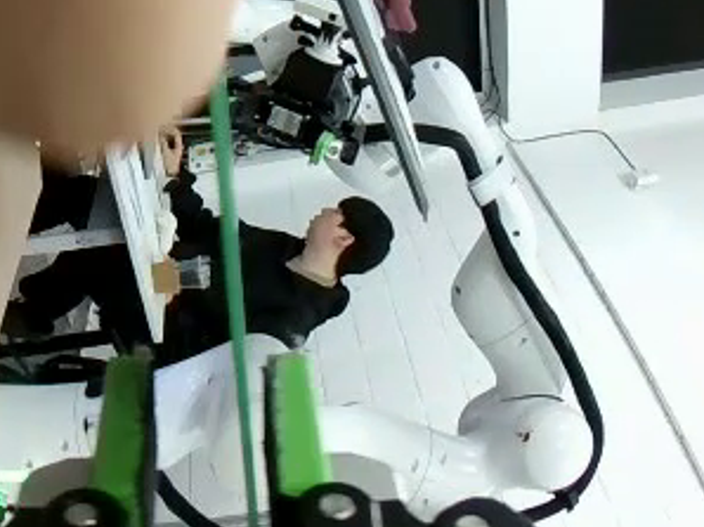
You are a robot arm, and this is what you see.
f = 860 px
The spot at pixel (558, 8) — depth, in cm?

467 cm.

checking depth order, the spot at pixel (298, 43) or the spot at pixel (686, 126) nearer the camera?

The spot at pixel (298, 43).

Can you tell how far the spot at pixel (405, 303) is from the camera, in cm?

415 cm.

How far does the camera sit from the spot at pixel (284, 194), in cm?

456 cm.

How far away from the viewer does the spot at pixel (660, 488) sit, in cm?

308 cm.

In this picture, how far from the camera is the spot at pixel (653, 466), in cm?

315 cm.

